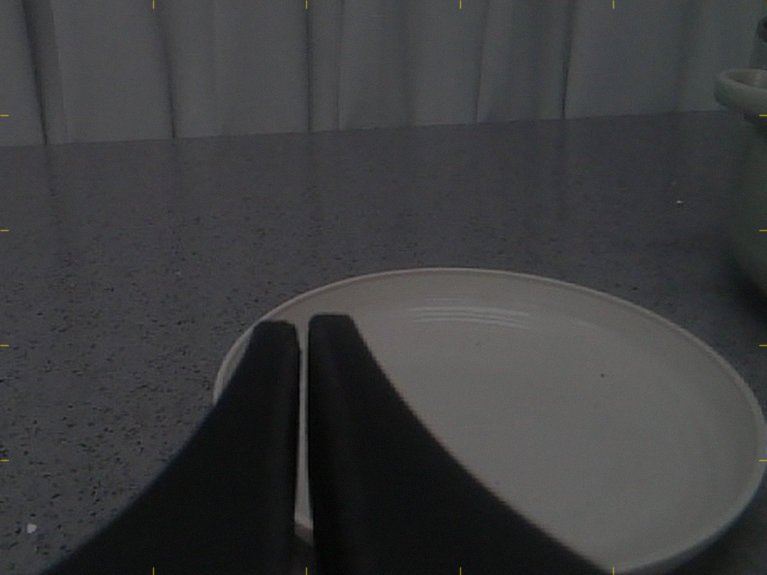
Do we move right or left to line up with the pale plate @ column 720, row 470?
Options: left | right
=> right
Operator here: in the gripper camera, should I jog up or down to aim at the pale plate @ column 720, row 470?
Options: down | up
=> down
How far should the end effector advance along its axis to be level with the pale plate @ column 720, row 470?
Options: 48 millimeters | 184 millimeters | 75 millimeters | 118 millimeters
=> 118 millimeters
